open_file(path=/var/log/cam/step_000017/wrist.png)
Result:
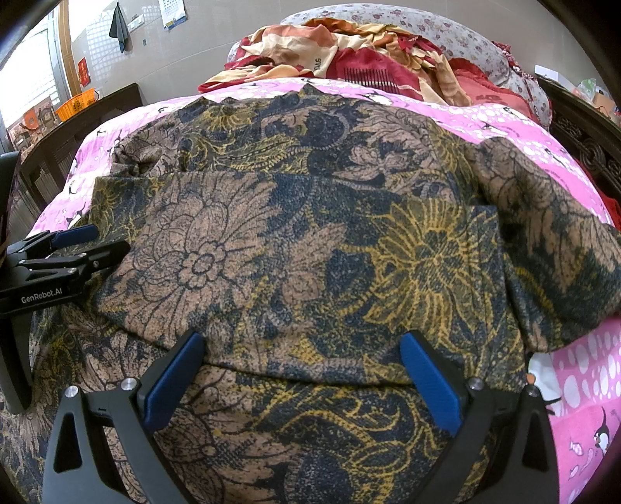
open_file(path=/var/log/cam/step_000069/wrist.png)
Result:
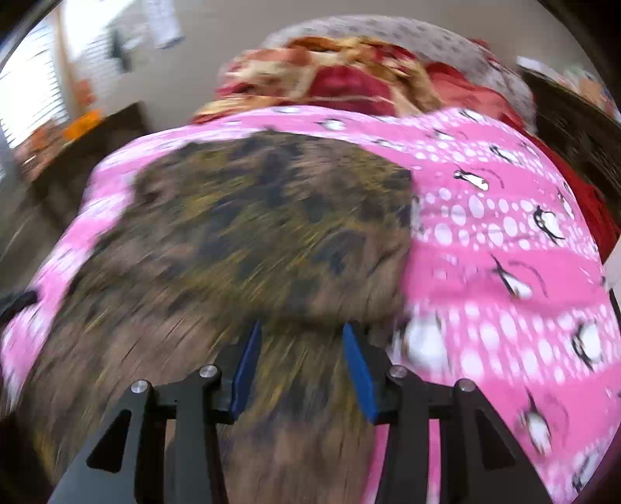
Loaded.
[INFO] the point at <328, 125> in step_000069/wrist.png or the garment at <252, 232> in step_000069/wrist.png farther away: the point at <328, 125> in step_000069/wrist.png
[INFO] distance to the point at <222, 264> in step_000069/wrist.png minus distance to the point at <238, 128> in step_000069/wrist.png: -13 cm
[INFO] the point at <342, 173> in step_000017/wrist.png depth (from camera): 15 cm
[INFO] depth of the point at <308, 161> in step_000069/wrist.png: 25 cm
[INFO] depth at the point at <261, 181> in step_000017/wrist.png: 15 cm
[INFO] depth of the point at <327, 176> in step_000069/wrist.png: 23 cm
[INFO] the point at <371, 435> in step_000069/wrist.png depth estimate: 11 cm
